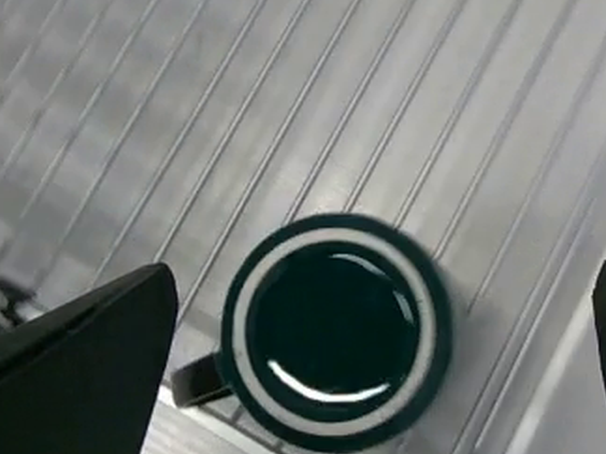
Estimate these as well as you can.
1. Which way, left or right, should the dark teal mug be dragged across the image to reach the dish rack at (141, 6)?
Left
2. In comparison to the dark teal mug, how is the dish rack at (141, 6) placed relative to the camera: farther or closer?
Farther
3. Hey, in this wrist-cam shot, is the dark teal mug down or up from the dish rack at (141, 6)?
Down
